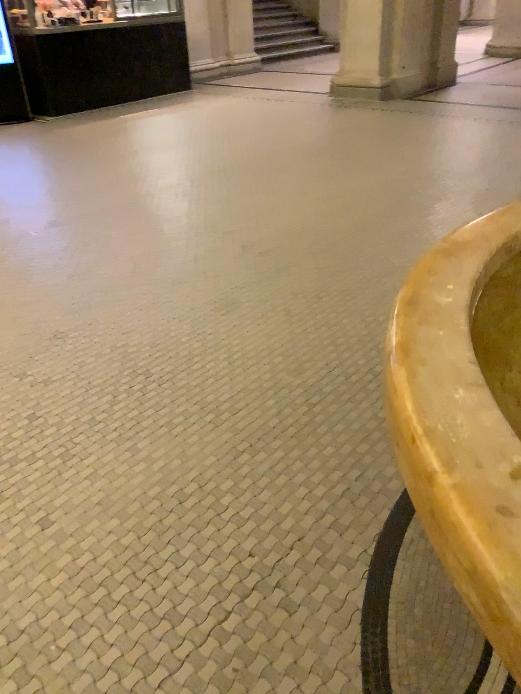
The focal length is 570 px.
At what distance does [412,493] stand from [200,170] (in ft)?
14.6

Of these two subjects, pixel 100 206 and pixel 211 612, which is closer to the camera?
pixel 211 612

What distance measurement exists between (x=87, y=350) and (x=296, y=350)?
897 millimetres

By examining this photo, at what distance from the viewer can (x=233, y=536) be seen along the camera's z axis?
1591 millimetres

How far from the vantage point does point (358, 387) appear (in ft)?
7.10

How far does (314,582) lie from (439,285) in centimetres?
83

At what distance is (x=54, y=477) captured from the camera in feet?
5.99

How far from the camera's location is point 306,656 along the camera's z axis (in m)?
1.30

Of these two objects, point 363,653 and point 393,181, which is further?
point 393,181

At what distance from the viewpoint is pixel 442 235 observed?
345 centimetres

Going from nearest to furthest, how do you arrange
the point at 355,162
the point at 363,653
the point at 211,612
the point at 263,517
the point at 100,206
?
the point at 363,653 < the point at 211,612 < the point at 263,517 < the point at 100,206 < the point at 355,162

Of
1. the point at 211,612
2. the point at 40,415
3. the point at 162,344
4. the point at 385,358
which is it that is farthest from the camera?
the point at 162,344

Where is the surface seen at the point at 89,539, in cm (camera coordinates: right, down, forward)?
(-47, 56, 160)

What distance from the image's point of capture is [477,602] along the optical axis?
0.58 meters

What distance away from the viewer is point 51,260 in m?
3.34

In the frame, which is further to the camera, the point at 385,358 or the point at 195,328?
the point at 195,328

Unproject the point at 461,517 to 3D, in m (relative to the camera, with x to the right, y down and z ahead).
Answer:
(0.22, 0.19, 0.62)

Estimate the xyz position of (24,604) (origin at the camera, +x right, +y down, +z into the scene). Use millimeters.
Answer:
(-591, 668, 1446)

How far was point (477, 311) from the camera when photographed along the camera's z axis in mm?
1197

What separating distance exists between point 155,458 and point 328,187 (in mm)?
3004

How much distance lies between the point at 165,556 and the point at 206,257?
6.63ft

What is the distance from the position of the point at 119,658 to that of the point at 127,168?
4.37 m

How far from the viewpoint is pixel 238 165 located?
490cm
